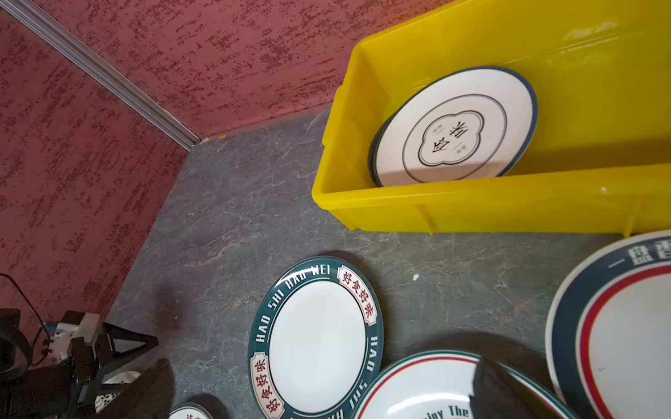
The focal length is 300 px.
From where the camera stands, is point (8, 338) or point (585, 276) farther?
point (8, 338)

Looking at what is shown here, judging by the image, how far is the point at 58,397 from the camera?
0.35m

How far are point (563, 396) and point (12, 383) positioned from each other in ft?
1.78

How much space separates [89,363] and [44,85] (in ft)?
1.86

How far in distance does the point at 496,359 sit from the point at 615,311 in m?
0.09

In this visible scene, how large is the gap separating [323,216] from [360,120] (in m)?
0.14

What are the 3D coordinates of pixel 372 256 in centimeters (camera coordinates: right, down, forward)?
(4.4, 5.3, 37.5)

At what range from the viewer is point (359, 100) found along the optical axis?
41.1 cm

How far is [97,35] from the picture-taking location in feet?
1.97

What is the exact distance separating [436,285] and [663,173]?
0.606ft

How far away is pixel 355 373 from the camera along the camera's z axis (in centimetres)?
31.5

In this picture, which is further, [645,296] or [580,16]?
[580,16]

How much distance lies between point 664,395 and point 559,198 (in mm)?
133

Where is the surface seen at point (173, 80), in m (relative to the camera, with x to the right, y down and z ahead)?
(-0.370, -0.273, 0.667)

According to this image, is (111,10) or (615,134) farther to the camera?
(111,10)

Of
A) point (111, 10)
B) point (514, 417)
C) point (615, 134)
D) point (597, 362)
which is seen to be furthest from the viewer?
point (111, 10)

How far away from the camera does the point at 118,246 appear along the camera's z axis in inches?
27.96

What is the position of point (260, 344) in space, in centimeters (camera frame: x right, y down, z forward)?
(-9.7, 16.0, 38.3)

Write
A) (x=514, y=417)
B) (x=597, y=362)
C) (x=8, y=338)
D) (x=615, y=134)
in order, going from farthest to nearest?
(x=8, y=338)
(x=615, y=134)
(x=597, y=362)
(x=514, y=417)

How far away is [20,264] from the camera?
56.4cm

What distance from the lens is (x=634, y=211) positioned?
0.740 ft

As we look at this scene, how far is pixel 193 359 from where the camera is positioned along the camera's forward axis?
1.471 ft

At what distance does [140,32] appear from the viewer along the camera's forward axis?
56.4cm
